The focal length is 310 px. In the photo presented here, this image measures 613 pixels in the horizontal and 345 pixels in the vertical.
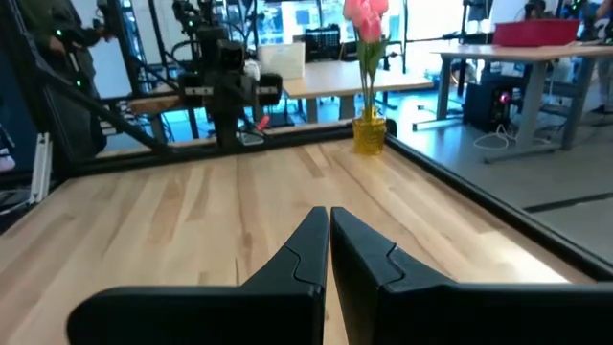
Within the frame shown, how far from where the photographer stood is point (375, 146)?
690 mm

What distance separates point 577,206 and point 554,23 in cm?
159.9

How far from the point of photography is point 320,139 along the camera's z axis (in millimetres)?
799

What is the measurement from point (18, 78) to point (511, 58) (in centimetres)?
268.0

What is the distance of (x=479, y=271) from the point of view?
1.112 feet

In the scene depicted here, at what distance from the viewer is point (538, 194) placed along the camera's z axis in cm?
208.1

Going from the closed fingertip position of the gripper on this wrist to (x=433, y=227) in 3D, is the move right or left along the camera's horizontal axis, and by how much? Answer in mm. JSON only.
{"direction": "right", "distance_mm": 165}

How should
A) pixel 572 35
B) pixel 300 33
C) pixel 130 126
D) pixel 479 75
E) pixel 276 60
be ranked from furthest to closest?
pixel 300 33, pixel 479 75, pixel 572 35, pixel 276 60, pixel 130 126

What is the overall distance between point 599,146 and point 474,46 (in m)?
1.426

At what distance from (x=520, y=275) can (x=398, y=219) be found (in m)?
0.157

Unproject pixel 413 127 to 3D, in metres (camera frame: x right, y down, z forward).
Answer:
(1.267, -0.484, 3.626)

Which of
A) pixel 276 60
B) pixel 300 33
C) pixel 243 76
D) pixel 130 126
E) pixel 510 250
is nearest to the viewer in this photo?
pixel 510 250

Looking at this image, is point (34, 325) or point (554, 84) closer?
point (34, 325)

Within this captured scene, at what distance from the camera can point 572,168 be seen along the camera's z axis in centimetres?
240.3

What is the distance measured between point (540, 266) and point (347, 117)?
4.986 ft

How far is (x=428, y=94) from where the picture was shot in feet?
16.121

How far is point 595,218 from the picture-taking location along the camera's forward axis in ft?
5.820

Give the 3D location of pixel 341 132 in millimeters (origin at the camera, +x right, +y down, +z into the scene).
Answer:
(96, -95, 812)

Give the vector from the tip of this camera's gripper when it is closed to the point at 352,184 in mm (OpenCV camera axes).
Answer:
(77, 8, 454)

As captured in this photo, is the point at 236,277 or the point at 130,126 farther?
the point at 130,126

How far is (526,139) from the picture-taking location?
2.665 metres

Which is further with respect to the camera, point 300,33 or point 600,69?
point 300,33

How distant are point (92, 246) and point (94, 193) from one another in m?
0.218

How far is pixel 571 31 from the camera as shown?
254.7cm

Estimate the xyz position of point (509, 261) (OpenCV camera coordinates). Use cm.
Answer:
(23.3, 10.4, 35.1)

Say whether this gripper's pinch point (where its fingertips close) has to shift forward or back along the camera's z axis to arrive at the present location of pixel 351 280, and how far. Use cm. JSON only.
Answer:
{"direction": "back", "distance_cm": 3.2}

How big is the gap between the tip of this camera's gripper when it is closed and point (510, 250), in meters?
0.358
